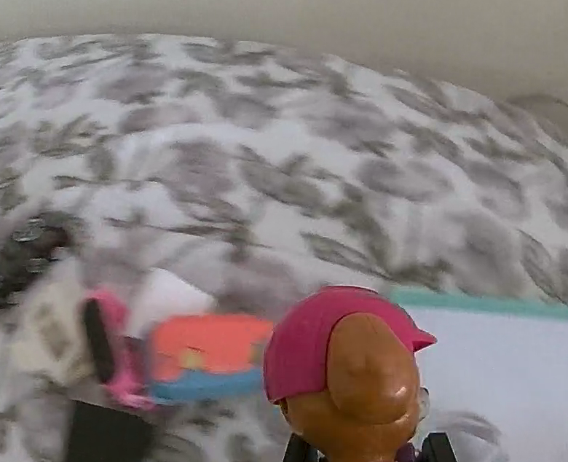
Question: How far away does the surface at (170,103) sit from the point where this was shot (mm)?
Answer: 382 millimeters

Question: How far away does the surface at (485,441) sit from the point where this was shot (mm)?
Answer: 184 millimeters

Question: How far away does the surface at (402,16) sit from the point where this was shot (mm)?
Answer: 409 millimeters

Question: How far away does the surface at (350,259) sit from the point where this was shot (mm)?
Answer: 285 millimeters

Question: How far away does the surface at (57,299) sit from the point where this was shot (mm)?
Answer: 233 millimeters

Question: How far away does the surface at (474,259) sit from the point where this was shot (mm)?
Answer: 287 millimeters

